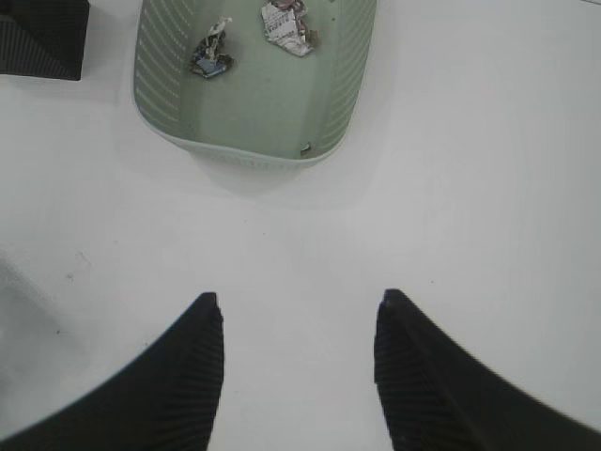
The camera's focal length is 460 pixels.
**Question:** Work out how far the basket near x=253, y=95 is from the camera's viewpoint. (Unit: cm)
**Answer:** 40.4

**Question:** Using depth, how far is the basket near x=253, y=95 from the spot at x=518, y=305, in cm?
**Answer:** 29.3

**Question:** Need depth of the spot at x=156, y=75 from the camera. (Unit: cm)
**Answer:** 34.0

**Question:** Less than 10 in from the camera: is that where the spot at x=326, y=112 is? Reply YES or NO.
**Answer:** NO

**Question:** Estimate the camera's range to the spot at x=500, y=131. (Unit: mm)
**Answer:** 417

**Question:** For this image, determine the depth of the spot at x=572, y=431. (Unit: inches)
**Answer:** 2.4

